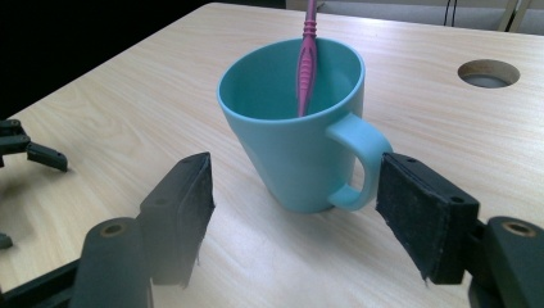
Q1. Which has the larger distance to the camera, the spot at (x=275, y=21) or the spot at (x=264, y=243)?
A1. the spot at (x=275, y=21)

Q2. Which one is farther, camera-wise: the spot at (x=507, y=171) or the spot at (x=213, y=67)?
A2. the spot at (x=213, y=67)

Q3. How far away from the viewer does the pink toothbrush at pixel (x=306, y=60) sit in cm?
A3. approximately 18.3 centimetres

Q4. Of the spot at (x=361, y=136) and the spot at (x=526, y=214), which lies nearer to the camera?
A4. the spot at (x=361, y=136)

Q5. The spot at (x=225, y=263) is how far from the camera in cm?
A5. approximately 20.0 centimetres

Q6. Distance, the spot at (x=507, y=171) to the pink toothbrush at pixel (x=306, y=60) in cm?
A6. approximately 16.7 centimetres

